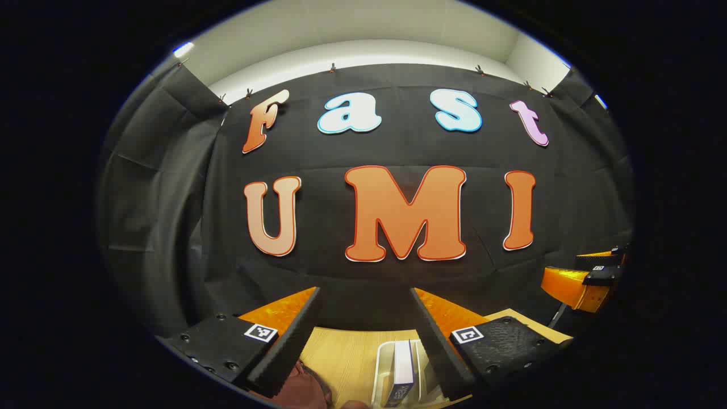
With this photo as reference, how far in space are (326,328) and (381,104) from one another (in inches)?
42.90

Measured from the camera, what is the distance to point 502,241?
449 millimetres

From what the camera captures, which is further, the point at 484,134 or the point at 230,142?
the point at 230,142

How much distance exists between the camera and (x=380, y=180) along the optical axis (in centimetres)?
55.2

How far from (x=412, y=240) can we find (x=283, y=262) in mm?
472

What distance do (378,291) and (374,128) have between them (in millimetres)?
650

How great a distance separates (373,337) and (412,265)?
0.410 metres

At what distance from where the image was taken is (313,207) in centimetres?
58.8

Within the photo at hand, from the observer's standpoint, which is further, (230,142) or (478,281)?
(230,142)

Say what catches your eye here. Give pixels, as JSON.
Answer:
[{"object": "dark red schoolbag", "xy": [301, 388]}]

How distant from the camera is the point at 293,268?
1.987 ft

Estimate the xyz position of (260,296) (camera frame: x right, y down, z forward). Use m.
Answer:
(-0.457, 0.449, 0.645)

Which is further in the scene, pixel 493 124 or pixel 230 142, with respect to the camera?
pixel 230 142

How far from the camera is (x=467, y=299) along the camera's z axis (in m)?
0.523

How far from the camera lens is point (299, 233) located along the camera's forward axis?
0.598 meters

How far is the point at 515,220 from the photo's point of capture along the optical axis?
422mm

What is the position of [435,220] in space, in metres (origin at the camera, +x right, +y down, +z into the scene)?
(0.227, 0.038, 0.518)

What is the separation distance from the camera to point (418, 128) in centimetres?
57.2
